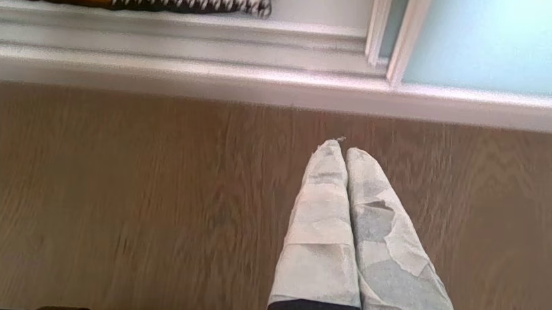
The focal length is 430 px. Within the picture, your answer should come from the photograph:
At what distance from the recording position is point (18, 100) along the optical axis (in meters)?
0.800

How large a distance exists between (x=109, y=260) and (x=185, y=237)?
0.126 metres

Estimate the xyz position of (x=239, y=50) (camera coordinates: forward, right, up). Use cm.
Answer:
(72.4, -5.9, 17.2)

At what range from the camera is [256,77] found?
70.9cm

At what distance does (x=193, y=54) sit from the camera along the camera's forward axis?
72.7 centimetres

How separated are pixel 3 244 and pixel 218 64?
458mm

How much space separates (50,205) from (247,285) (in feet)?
1.172

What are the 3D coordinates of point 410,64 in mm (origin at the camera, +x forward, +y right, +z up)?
(603, 191, 128)

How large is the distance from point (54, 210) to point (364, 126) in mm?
542

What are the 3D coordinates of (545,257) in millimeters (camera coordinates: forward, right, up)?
(660, 443, -168)

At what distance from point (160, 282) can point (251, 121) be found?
0.307 m

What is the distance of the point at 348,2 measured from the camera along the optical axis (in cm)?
72.6

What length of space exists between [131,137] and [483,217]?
2.017 ft

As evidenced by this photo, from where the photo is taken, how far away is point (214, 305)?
0.661 m

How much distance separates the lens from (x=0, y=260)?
70.4 cm

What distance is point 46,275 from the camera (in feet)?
2.271

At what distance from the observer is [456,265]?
0.663 metres

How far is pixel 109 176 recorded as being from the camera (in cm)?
74.3
